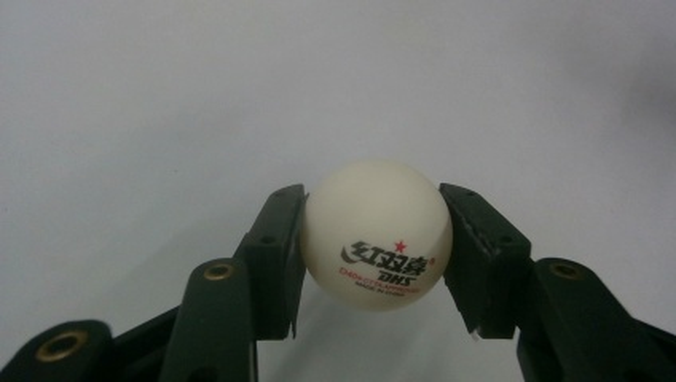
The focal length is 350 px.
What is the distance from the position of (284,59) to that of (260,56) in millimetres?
14

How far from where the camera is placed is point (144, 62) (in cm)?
18.5

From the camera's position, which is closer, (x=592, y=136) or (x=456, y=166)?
(x=456, y=166)

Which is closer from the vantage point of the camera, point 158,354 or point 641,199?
point 158,354

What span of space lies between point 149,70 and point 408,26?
168mm

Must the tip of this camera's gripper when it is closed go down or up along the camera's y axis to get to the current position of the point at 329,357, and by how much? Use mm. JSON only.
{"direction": "down", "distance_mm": 54}

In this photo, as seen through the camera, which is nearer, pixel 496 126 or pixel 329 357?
pixel 329 357

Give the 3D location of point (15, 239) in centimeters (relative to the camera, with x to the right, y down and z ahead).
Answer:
(-12.2, 1.8, 13.0)

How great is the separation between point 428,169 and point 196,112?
4.75 inches

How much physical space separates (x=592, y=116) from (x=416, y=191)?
0.702 feet

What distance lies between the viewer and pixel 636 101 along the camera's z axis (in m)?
0.238

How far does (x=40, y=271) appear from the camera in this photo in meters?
0.126

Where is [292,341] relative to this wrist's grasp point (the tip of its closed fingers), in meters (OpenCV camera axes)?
(-0.026, 0.048, 0.014)

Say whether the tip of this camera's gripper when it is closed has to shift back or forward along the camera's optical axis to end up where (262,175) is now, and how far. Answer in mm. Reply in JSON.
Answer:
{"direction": "forward", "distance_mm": 47}

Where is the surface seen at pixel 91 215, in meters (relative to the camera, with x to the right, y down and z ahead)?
(-0.100, 0.010, 0.139)

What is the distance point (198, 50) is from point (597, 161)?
0.240 m

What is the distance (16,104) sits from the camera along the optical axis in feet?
0.525

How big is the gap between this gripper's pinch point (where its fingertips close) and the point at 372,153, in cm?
7.0

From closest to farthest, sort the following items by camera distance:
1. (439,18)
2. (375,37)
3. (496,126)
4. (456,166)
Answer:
(456,166) → (496,126) → (375,37) → (439,18)

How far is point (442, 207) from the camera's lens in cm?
7.6

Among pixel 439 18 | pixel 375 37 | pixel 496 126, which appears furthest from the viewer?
pixel 439 18

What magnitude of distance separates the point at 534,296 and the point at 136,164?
0.522 ft

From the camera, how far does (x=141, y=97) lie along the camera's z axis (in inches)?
6.81

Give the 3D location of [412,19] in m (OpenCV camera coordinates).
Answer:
(0.052, -0.122, 0.245)

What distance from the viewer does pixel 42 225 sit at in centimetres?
13.4

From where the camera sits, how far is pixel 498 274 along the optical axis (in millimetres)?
63

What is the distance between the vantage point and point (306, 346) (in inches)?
5.00
